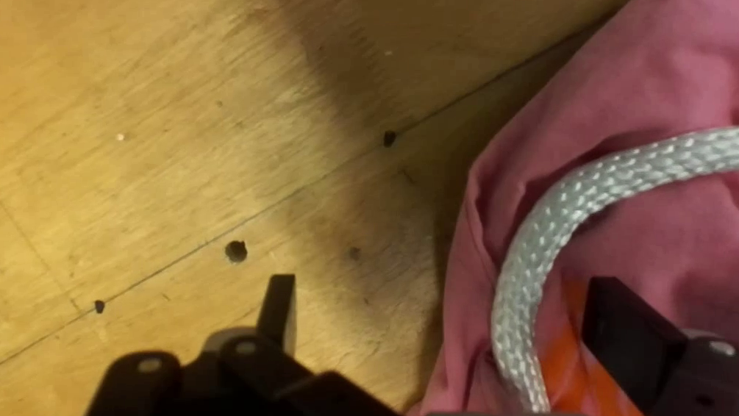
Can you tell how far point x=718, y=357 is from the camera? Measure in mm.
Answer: 115mm
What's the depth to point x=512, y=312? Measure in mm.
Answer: 171mm
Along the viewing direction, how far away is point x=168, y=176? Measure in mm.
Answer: 214mm
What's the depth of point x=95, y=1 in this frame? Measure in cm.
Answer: 19.9cm
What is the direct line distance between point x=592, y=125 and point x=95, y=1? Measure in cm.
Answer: 18.0cm
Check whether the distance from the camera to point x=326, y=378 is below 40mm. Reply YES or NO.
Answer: NO
